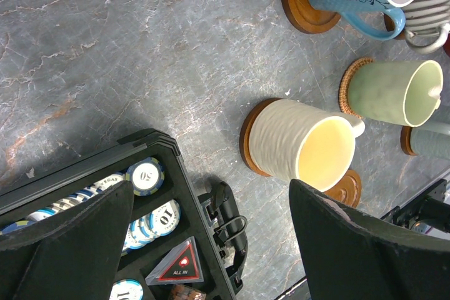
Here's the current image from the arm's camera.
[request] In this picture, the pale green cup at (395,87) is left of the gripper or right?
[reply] right
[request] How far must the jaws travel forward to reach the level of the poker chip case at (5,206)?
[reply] roughly 19 millimeters
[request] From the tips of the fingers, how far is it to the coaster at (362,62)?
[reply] roughly 387 millimeters
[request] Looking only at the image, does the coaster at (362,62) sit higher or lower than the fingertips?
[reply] higher
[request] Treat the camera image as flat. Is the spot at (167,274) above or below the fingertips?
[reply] below
